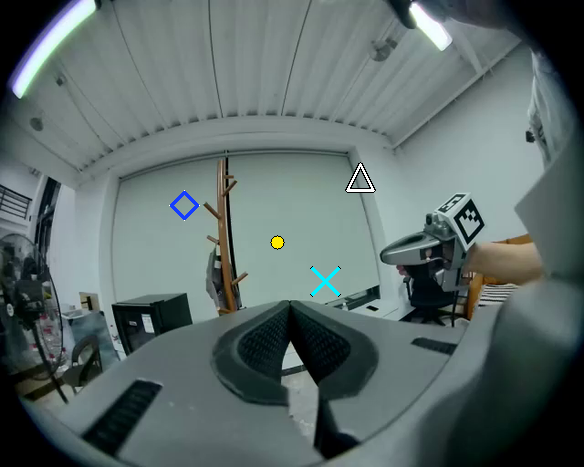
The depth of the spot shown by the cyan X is 1.42 m.
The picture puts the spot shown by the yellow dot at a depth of 1.41 m.
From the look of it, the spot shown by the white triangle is 1.66 m from the camera.
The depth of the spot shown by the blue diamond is 1.29 m.
